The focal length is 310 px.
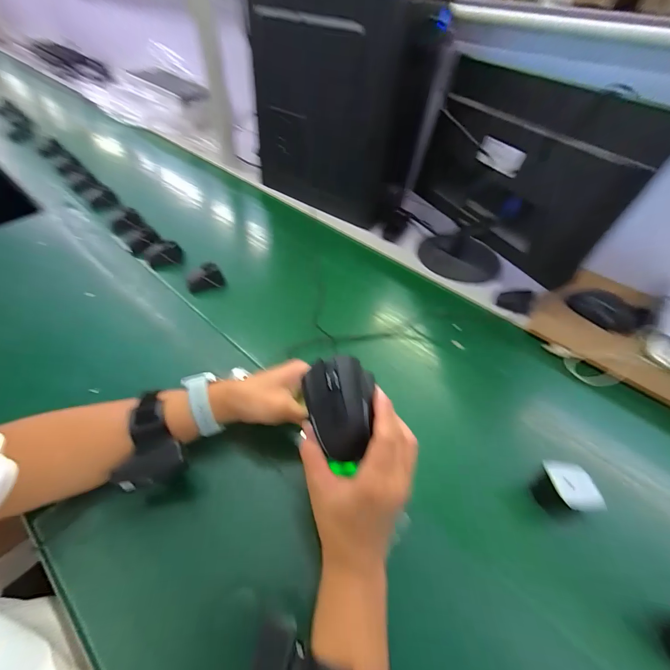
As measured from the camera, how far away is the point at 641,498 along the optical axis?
1.307 feet

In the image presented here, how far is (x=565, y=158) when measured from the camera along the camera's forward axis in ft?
1.507

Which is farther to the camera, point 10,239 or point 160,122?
point 160,122

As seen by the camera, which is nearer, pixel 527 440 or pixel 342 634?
pixel 342 634

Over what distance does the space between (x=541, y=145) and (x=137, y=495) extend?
29.00 inches

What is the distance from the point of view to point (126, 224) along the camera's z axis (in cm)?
69.7

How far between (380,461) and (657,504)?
15.48 inches

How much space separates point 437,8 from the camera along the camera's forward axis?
0.507 metres

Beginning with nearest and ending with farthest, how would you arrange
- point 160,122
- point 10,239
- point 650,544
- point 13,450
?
point 13,450, point 650,544, point 10,239, point 160,122

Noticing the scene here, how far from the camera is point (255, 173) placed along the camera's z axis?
0.986 m

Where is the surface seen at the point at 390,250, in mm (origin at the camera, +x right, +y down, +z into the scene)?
(129, -196, 731)

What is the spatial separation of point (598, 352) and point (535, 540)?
1.052 feet

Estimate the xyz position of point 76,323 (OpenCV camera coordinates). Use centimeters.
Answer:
(-48.5, -2.2, 58.8)

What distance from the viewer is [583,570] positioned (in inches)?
16.43

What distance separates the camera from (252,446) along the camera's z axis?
0.397 m

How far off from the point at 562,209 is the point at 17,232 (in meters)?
1.051

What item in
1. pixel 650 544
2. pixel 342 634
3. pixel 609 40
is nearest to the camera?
pixel 342 634

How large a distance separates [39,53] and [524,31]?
265.3cm

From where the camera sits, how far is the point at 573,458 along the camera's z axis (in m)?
0.438

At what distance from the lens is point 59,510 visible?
33.8 cm

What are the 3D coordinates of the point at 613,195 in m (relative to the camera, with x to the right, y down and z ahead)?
(0.385, -0.193, 0.434)

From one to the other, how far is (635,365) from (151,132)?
5.032 ft
